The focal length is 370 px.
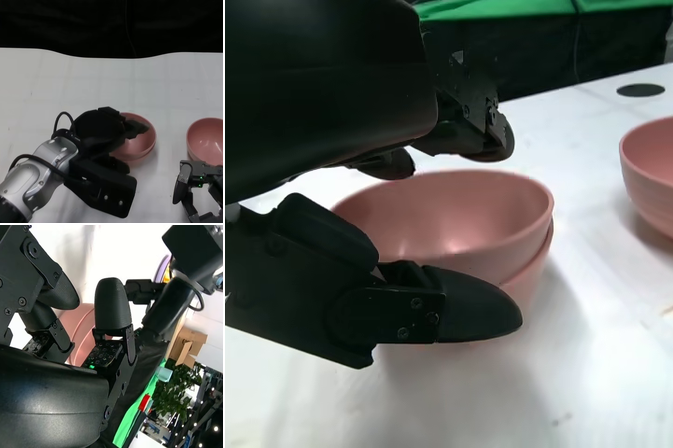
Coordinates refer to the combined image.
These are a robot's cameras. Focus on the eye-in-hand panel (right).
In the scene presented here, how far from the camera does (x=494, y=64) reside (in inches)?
34.36

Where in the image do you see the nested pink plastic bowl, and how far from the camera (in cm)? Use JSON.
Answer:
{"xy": [449, 219], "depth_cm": 25.6}

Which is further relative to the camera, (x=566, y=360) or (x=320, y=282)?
(x=566, y=360)

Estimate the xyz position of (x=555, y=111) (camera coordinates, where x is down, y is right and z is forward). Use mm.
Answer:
(-153, 145, 503)

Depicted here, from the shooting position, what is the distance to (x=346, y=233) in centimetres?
9.6

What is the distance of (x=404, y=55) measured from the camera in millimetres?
79

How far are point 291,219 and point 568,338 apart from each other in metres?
0.165

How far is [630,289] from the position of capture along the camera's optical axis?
22.2 cm

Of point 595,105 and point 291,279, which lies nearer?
point 291,279

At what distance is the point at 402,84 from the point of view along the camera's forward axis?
7.8 centimetres

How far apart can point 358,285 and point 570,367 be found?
0.452ft

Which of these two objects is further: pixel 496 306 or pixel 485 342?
pixel 485 342

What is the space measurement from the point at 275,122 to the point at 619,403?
0.181 metres

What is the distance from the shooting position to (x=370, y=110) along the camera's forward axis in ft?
0.238

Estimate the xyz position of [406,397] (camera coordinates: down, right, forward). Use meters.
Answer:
(0.087, -0.021, 0.184)

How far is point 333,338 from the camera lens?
91mm

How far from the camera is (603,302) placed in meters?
0.217

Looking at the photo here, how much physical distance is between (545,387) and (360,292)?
0.128 metres
